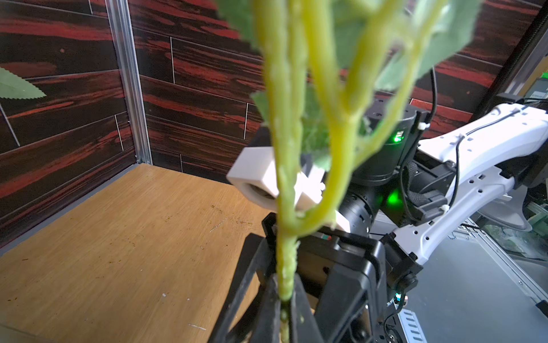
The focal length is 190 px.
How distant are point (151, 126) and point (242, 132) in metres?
0.315

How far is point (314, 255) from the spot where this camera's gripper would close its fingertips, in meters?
0.042

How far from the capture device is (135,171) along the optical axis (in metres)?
0.607

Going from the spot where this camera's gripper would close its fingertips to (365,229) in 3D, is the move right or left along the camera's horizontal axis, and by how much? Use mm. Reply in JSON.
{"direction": "right", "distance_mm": 74}

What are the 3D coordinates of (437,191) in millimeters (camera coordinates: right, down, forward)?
(176, 19, 214)

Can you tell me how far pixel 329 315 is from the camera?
10.3 centimetres

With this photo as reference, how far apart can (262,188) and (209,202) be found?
0.513 m

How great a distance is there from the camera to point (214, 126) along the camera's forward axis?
2.031 feet

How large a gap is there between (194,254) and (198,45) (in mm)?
501

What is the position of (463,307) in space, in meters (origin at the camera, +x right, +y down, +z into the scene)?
(0.436, 0.299, 0.455)

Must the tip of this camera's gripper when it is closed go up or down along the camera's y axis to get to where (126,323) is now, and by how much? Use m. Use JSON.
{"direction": "down", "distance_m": 0.179}

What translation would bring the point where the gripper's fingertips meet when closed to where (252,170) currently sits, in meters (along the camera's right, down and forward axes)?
(-0.014, -0.052, 0.002)

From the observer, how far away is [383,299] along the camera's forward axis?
0.127m

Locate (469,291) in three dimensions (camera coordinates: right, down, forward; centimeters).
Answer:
(49.1, 28.7, 49.5)

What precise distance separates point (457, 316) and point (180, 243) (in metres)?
0.654

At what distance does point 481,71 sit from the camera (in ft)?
1.535

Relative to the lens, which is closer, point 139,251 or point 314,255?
point 314,255

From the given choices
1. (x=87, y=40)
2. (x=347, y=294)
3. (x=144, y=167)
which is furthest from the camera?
(x=144, y=167)

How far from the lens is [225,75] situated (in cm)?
54.4

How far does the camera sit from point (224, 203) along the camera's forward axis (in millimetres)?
574

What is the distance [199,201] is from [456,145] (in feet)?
1.870

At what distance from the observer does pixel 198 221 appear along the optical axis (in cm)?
50.2

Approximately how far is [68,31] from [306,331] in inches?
26.12

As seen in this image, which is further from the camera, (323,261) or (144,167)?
(144,167)

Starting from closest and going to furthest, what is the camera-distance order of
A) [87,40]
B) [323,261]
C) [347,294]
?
[347,294] → [323,261] → [87,40]

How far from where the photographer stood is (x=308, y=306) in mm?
72

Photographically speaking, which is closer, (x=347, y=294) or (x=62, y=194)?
(x=347, y=294)
